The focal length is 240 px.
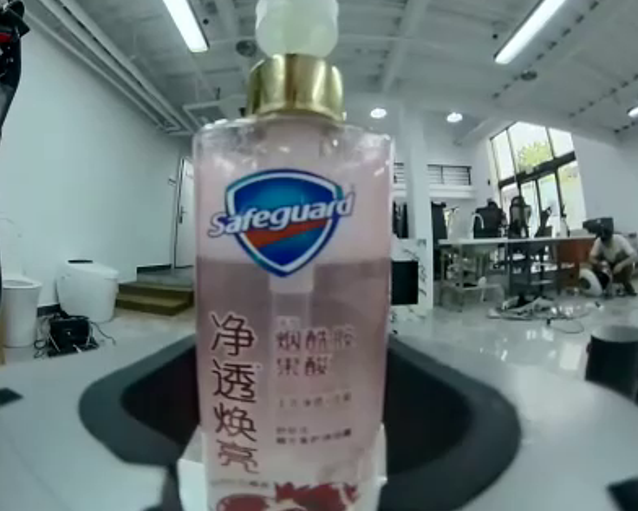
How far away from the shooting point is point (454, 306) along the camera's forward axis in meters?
2.73

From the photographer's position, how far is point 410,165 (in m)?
2.73

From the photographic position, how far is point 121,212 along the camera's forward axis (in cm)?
246.9

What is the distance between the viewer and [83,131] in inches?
64.31

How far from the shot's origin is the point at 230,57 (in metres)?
2.10

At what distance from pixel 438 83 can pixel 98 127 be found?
423.6 cm

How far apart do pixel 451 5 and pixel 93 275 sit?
401.9 cm

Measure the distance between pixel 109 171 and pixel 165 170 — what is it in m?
1.25

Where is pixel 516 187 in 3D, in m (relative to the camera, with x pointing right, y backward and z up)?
(3.823, -3.964, 1.132)

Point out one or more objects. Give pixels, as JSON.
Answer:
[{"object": "bottle", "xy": [292, 334]}]

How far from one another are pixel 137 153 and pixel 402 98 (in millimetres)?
3623

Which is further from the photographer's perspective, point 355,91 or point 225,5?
point 355,91

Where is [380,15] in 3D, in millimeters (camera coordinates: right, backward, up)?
(638, -1619, 2190)

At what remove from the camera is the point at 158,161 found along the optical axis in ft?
10.16

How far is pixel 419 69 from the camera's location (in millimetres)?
2379

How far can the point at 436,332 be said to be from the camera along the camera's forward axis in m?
2.00

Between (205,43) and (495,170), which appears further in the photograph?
(495,170)

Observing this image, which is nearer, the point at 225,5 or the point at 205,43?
the point at 225,5
